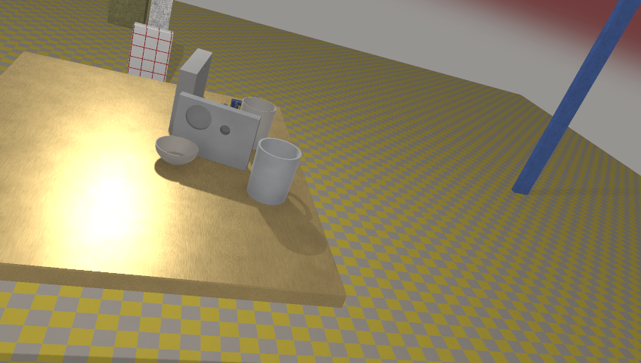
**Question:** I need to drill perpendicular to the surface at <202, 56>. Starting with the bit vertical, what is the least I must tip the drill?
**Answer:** about 0°

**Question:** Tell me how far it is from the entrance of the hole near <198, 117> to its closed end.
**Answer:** about 0.3 inches

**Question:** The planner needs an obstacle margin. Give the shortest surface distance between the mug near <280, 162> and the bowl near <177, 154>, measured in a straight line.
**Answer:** about 4.4 inches

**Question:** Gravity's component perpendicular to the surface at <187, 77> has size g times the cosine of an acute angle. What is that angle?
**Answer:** about 90°

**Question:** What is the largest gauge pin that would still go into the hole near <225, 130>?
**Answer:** about 0.8 inches

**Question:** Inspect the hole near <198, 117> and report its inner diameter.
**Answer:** about 2.1 inches

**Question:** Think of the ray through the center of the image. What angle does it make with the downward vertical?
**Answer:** about 64°

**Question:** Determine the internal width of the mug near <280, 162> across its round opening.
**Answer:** about 3.0 inches

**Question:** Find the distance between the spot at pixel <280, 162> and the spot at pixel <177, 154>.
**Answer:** about 9.2 inches

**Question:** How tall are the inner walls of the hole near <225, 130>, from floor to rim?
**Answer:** about 0.6 inches

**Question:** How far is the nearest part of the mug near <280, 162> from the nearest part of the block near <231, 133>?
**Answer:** about 1.7 inches

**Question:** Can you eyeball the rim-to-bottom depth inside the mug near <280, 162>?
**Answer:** about 4.0 inches

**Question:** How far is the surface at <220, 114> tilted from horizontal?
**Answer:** about 90°

